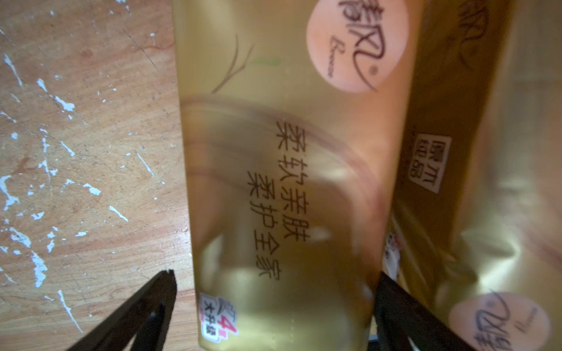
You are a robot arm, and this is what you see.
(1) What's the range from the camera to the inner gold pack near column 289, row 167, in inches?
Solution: Roughly 2.8 inches.
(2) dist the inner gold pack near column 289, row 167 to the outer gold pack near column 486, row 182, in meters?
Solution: Roughly 0.072 meters.
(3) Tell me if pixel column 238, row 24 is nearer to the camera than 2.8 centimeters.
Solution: No.
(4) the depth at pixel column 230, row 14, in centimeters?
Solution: Roughly 6.5 centimeters.
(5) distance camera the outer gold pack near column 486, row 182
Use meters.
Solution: Roughly 0.071 meters.
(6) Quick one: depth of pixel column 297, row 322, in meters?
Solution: Roughly 0.084 meters.
